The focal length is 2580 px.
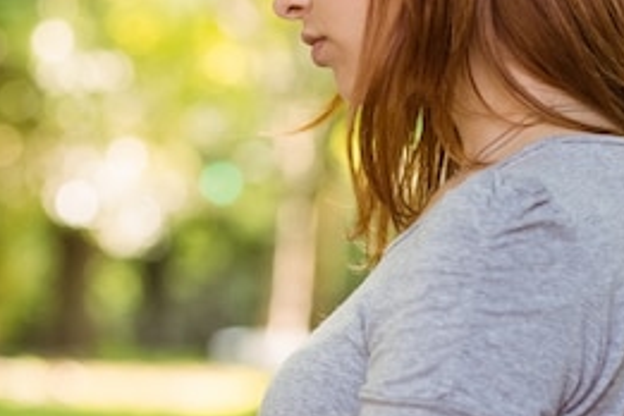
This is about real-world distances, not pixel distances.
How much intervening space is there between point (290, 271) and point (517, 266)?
148 feet

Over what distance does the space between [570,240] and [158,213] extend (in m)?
53.7

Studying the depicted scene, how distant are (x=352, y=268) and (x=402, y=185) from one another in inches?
21.2

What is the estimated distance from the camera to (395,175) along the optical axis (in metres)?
2.75

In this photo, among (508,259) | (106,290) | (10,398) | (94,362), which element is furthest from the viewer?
(106,290)

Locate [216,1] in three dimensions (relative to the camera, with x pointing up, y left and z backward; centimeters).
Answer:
(357, 165, -4455)

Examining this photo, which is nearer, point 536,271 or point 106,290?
point 536,271

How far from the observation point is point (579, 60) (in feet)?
8.01

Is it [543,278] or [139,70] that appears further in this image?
[139,70]

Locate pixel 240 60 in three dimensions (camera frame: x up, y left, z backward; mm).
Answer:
(2668, 1301, -46855)

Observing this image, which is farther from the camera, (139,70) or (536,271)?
(139,70)

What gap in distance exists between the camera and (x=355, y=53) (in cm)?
250

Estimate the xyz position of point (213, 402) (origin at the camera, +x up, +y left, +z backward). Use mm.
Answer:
(-2328, 1172, -30906)

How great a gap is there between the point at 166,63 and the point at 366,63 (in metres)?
43.0

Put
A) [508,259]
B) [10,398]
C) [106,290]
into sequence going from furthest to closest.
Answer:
[106,290]
[10,398]
[508,259]

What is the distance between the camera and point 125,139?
49343 mm

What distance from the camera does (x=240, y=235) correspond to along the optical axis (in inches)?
2357

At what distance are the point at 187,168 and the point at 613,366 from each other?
51.1 m

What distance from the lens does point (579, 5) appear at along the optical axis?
2424 mm

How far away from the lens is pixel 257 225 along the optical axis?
192ft

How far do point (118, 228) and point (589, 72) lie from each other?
5244 centimetres

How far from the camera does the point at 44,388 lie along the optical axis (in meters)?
31.7

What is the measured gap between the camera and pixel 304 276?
47257 mm
